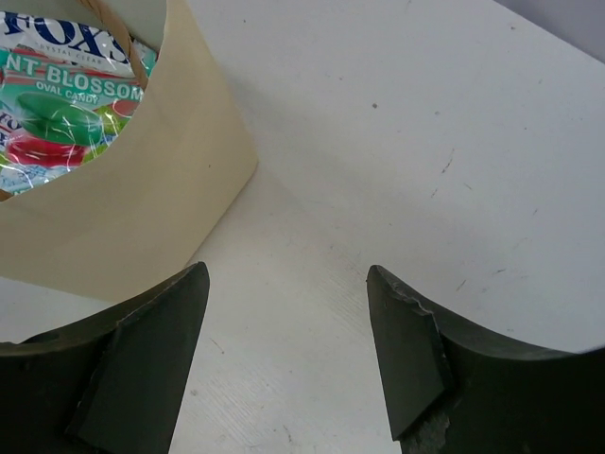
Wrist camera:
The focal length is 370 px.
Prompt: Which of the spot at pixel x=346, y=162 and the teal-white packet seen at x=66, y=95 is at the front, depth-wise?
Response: teal-white packet seen at x=66, y=95

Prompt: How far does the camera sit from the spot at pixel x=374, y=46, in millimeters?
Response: 466

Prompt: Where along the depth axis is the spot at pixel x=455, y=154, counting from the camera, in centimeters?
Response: 42.4

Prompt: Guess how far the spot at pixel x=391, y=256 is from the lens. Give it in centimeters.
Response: 39.8

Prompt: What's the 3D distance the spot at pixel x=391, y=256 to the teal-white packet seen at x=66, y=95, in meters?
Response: 0.319

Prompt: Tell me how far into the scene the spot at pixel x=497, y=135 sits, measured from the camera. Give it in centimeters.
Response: 42.7

